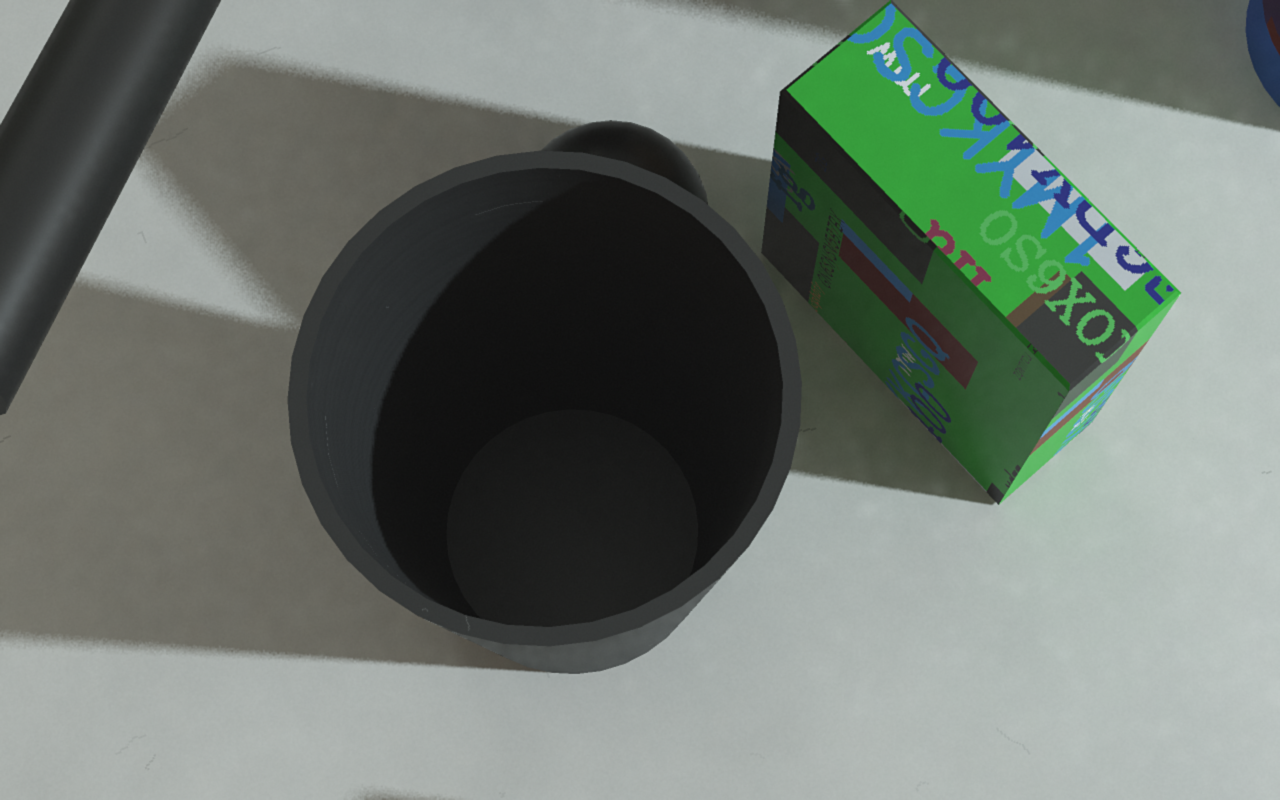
How big is the depth gap between the spot at pixel column 205, row 58 and the box located at column 953, row 252? I need it in centimeters. -> 10.6 centimeters
Looking at this photo, what's the depth of the spot at pixel column 441, row 194? I need it in centimeters. -> 37.1 centimeters
What depth would a depth sensor at the camera report for the cup located at column 546, row 405? I need it in centimeters. -> 46.5 centimeters
I want the one farther from the camera, the spot at pixel column 171, row 787 or the spot at pixel column 879, row 169. -> the spot at pixel column 171, row 787
For my depth test, please say which of the spot at pixel column 548, row 462 and the spot at pixel column 1005, row 368 is the farther object. -> the spot at pixel column 548, row 462
How far apart, point to point, are the cup located at column 546, row 405 and the box located at column 953, row 252? I need it in centimeters. -> 10.9 centimeters
Guess how far the spot at pixel column 443, row 158 is from the lens. I need it in centimeters. -> 48.8 centimeters
